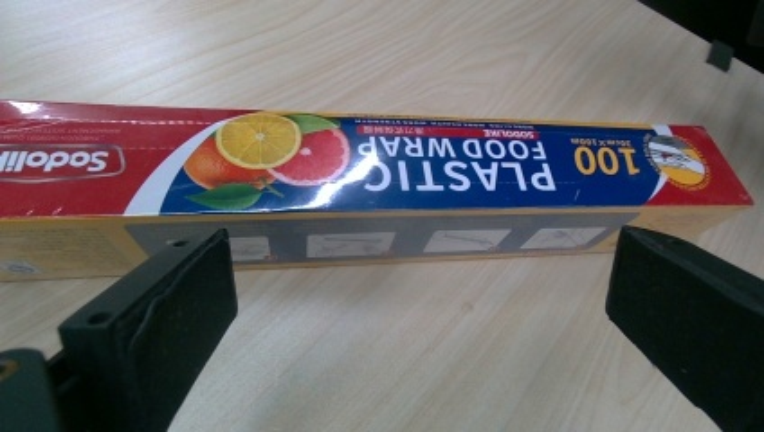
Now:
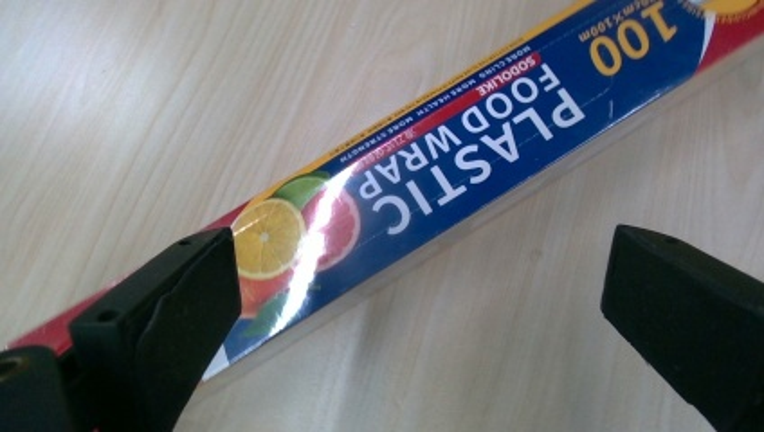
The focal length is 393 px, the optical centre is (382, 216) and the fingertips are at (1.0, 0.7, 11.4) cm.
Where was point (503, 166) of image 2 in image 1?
[479, 189]
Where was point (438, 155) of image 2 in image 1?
[433, 155]
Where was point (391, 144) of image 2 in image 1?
[401, 130]
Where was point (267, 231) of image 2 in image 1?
[265, 133]
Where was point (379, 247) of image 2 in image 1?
[351, 192]
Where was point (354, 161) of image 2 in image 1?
[365, 125]
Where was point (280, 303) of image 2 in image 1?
[240, 191]
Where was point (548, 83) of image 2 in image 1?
[537, 155]
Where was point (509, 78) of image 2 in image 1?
[510, 136]
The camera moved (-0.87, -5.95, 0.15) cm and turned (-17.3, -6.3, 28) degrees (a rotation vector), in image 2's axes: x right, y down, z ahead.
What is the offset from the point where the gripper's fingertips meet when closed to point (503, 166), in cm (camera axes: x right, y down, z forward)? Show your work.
In image 1: (479, 189)
Lens distortion: small
Without the rotation = (479, 189) rotated by (17.3, 6.3, -28) degrees = (478, 4)
Disparity in y = 4 − 166 = -162 px
Pixels from centre = 4 − 216 = -212 px
Depth = (focal length × move down − pixels from centre × move ahead) ÷ disparity = (393 × (-5.95) − (-212) × 0.15) ÷ (-162) = (-2338.35 − (-31.8)) ÷ (-162) = -2306.55 ÷ (-162) = 14.2 cm
Right of the camera = (x − centre x) × depth ÷ focal length = (503 − 382) × 14.2 ÷ 393 = 4.4 cm
Down from the camera = (y − centre y) × depth ÷ focal length = (166 − 216) × 14.2 ÷ 393 = -1.8 cm
From the fingertips = (right, down, depth) − fingertips = (4.4, -1.8, 14.2) − (1.0, 0.7, 11.4) = (3.4, -2.5, 2.8) cm
Between the fingers? no
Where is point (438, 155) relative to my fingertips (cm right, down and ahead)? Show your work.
In image 1: (433, 155)
Lens distortion: small
Without the rotation = (433, 155) rotated by (17.3, 6.3, -28) degrees = (414, -5)
Disparity in y = -5 − 155 = -160 px
Pixels from centre = -5 − 216 = -221 px
Depth = (focal length × move down − pixels from centre × move ahead) ÷ disparity = (393 × (-5.95) − (-221) × 0.15) ÷ (-160) = (-2338.35 − (-33.15)) ÷ (-160) = -2305.2 ÷ (-160) = 14.4 cm
Right of the camera = (x − centre x) × depth ÷ focal length = (438 − 382) × 14.4 ÷ 393 = 2.1 cm
Down from the camera = (y − centre y) × depth ÷ focal length = (155 − 216) × 14.4 ÷ 393 = -2.2 cm
From the fingertips = (right, down, depth) − fingertips = (2.1, -2.2, 14.4) − (1.0, 0.7, 11.4) = (1.1, -2.9, 3.0) cm
Between the fingers? no
